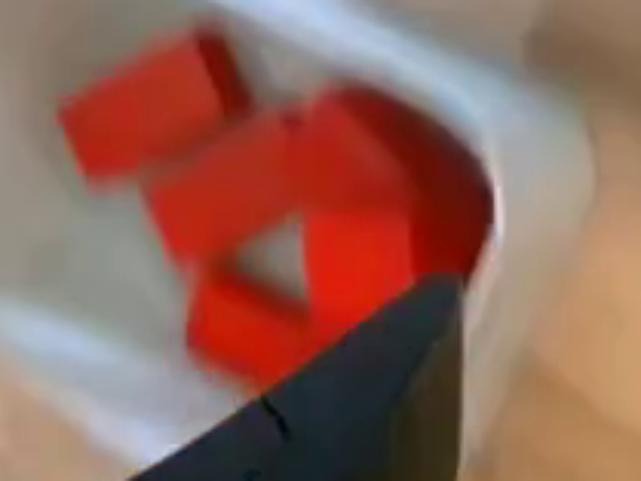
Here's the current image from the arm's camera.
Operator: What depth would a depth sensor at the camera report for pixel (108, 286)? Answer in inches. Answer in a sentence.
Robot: Pixel (108, 286) is at a depth of 14.3 inches.
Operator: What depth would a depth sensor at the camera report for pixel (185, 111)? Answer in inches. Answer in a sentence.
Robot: Pixel (185, 111) is at a depth of 12.2 inches.
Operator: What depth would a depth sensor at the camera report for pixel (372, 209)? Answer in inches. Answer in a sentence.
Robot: Pixel (372, 209) is at a depth of 11.1 inches.
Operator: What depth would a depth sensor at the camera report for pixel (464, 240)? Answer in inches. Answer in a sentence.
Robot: Pixel (464, 240) is at a depth of 11.1 inches.
